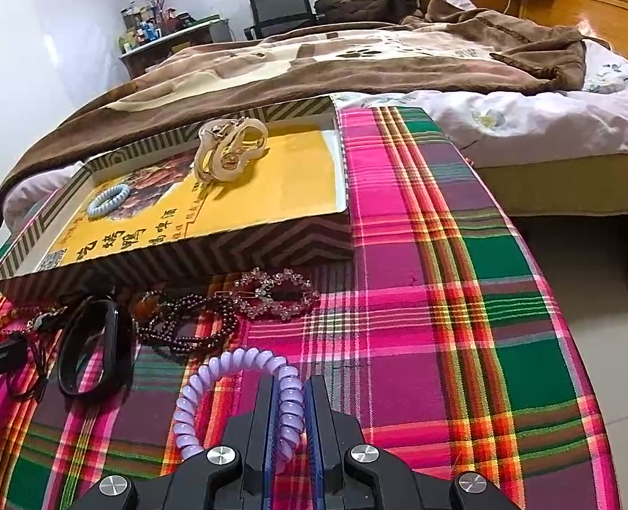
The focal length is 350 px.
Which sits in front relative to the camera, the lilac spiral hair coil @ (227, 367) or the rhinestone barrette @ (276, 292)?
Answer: Depth-wise, of the lilac spiral hair coil @ (227, 367) and the rhinestone barrette @ (276, 292), the nearer is the lilac spiral hair coil.
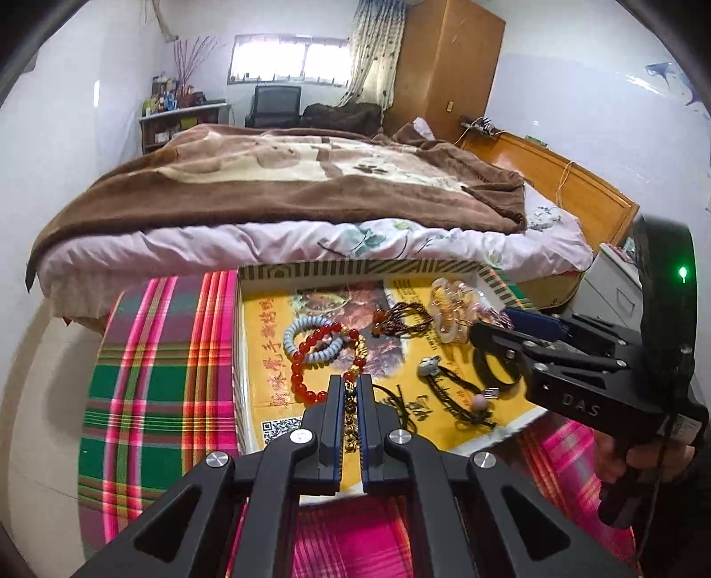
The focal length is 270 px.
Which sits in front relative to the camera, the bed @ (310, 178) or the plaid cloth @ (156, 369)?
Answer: Depth-wise, of the bed @ (310, 178) and the plaid cloth @ (156, 369), the nearer is the plaid cloth.
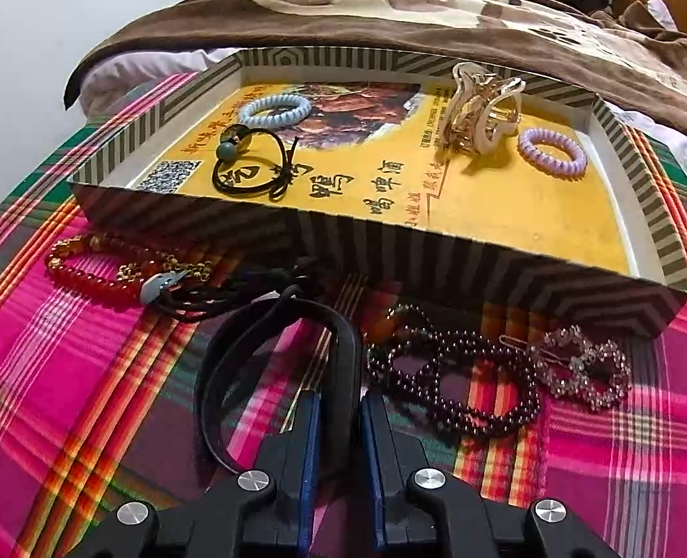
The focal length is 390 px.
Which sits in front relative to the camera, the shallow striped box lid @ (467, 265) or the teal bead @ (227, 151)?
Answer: Depth-wise, of the shallow striped box lid @ (467, 265) and the teal bead @ (227, 151), the nearer is the shallow striped box lid.
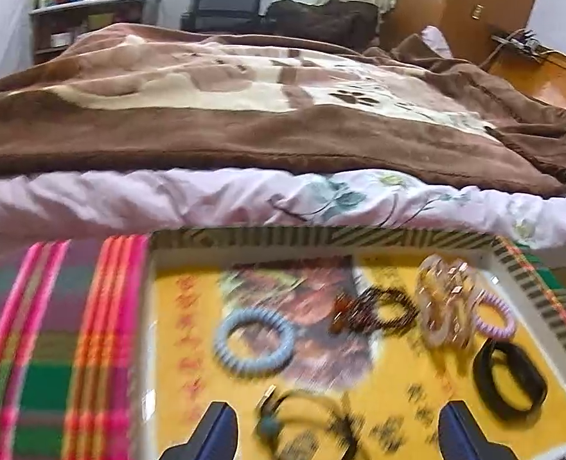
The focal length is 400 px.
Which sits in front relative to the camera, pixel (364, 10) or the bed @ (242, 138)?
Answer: Depth-wise, of pixel (364, 10) and the bed @ (242, 138), the nearer is the bed @ (242, 138).
